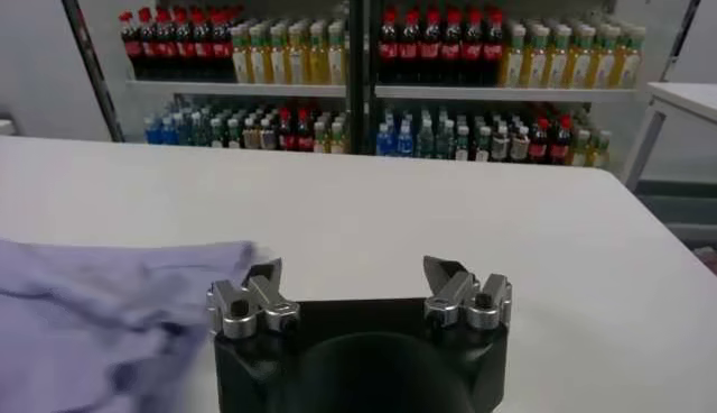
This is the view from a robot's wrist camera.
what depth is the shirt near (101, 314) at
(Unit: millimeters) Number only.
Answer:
336
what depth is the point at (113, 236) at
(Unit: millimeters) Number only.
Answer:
441
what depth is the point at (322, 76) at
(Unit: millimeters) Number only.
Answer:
1364
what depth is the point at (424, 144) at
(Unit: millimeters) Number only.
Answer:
1406
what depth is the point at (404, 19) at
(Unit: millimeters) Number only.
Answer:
1290
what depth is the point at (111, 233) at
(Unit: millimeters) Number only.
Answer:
446
